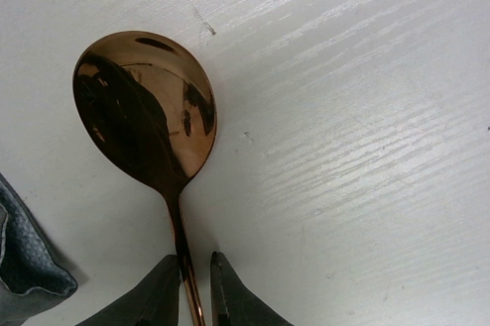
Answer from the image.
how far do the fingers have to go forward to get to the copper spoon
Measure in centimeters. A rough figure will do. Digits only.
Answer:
2
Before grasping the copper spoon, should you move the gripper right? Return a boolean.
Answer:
False
